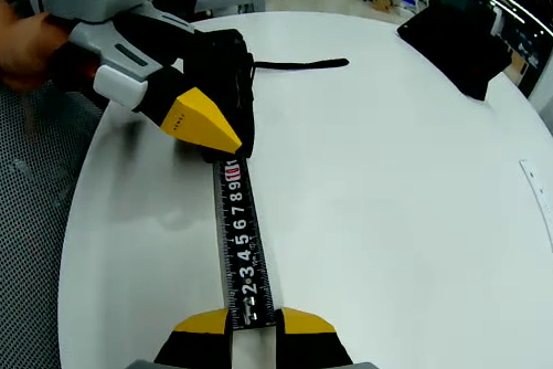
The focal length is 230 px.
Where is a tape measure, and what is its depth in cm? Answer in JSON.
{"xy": [251, 307], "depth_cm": 10.5}
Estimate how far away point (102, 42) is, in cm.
10.0
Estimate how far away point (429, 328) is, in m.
0.106
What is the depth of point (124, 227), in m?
0.159
